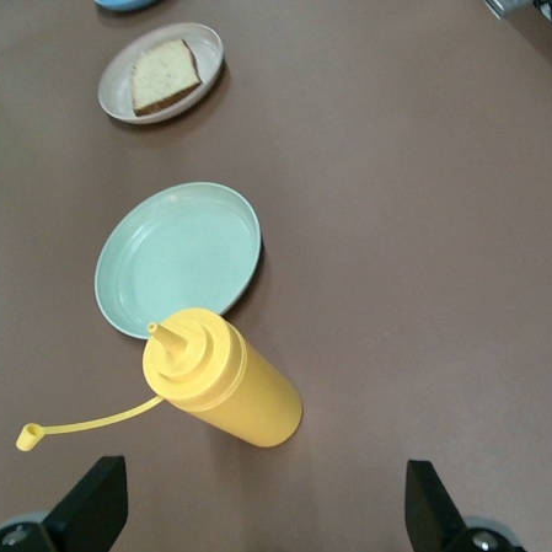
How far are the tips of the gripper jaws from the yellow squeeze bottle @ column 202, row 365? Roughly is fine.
The yellow squeeze bottle @ column 202, row 365 is 13 centimetres away.
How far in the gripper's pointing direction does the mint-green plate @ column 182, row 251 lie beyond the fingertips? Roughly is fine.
That'd be 39 centimetres.
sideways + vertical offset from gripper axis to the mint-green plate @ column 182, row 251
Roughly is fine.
Aligning the claw with the mint-green plate @ column 182, row 251 in the gripper frame takes 12 centimetres to the left and 7 centimetres up.
